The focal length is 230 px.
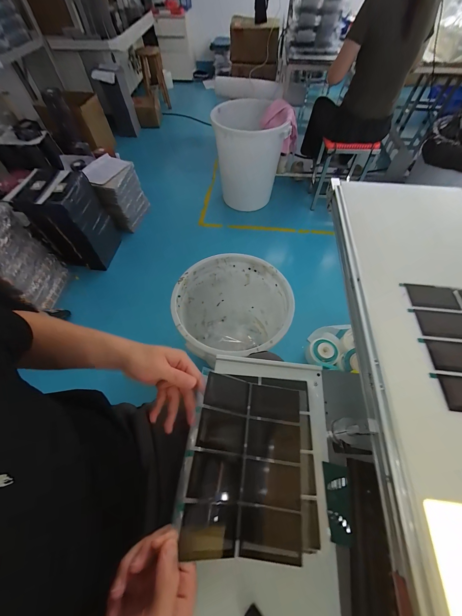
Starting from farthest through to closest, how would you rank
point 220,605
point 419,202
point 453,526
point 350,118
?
point 350,118 > point 419,202 > point 220,605 > point 453,526

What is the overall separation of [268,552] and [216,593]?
120 millimetres

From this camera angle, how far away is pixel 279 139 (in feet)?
4.696

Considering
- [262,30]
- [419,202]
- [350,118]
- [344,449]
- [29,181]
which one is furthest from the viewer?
[262,30]

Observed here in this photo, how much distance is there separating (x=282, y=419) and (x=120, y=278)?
1673 millimetres

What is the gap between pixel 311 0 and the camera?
1388mm

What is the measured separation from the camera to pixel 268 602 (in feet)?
1.058

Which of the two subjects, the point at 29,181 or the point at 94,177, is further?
the point at 94,177

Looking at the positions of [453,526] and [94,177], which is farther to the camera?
[94,177]

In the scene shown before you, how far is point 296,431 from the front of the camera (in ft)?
1.219

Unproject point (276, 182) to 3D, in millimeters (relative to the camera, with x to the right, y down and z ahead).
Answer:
(408, -1133, 2027)

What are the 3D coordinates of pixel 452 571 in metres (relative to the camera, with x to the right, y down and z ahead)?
(0.232, 0.277, 0.236)

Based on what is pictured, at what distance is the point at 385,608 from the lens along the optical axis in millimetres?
310

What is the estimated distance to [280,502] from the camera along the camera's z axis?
1.076 feet

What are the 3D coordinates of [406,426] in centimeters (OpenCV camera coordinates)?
(24.0, 16.2, 30.8)

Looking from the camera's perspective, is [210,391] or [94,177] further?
[94,177]

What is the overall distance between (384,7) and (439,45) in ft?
2.227

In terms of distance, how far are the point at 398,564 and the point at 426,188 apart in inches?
30.95

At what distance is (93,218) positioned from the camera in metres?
1.389

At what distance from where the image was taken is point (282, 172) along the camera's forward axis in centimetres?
196.8

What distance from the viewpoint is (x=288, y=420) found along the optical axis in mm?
381

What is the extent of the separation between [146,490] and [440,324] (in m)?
0.599

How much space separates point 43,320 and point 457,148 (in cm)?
198.7
